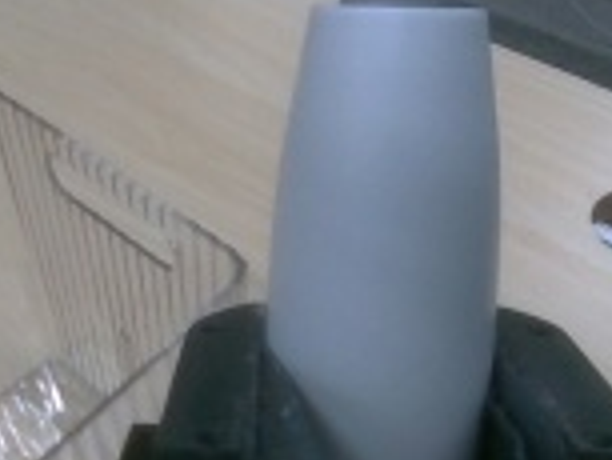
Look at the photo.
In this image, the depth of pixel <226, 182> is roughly 398 millimetres.
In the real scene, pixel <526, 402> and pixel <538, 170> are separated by 340 millimetres, point to point.
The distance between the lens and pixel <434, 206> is 83 millimetres.
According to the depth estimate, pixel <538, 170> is 409 millimetres from the camera.
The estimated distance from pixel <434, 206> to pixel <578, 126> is 376 millimetres.
